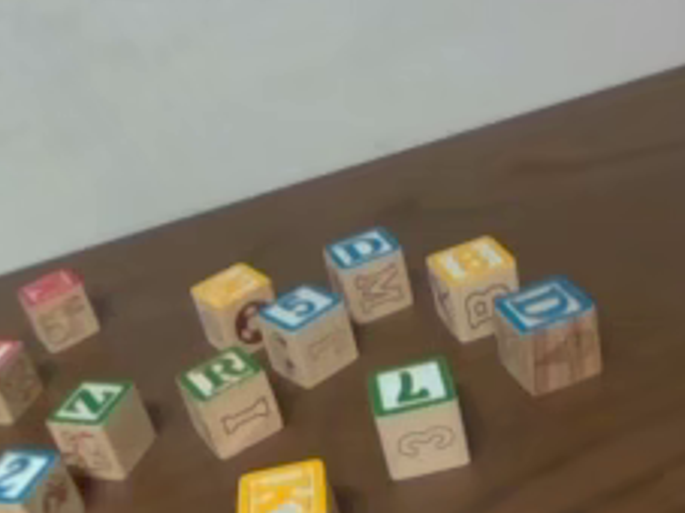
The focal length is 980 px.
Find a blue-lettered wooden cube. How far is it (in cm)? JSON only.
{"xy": [547, 312], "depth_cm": 37.1}
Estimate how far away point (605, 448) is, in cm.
34.7
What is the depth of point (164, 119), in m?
0.597
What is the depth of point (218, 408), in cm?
39.8
